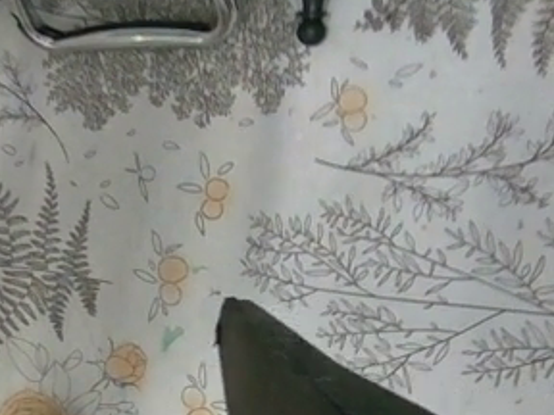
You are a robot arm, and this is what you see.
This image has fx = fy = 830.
The range from the camera to the spot at (356, 162) is 318 millimetres.
From the lens, the spot at (366, 16) is about 324 millimetres away.
The straight-line distance between the spot at (468, 275) and the spot at (356, 162) is 55 millimetres.
In this image, the depth of the spot at (404, 6) is roughly 320 millimetres.
The spot at (420, 62) is at a depth of 316 millimetres.
The estimated depth of the spot at (468, 275) from the camera is 303 millimetres.
